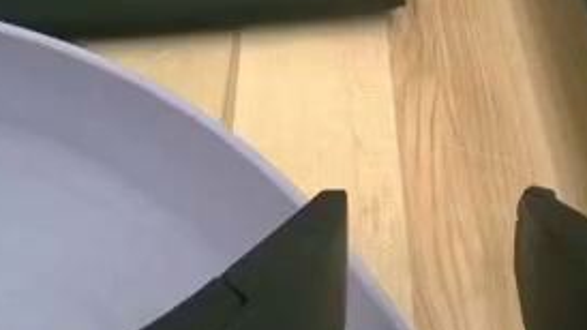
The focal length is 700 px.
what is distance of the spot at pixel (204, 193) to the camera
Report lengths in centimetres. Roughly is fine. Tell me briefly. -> The spot at pixel (204, 193) is at a depth of 15 cm.
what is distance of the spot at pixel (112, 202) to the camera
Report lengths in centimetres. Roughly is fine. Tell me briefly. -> The spot at pixel (112, 202) is at a depth of 15 cm.
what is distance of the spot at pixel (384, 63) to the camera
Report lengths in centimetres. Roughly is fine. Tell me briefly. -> The spot at pixel (384, 63) is at a depth of 20 cm.
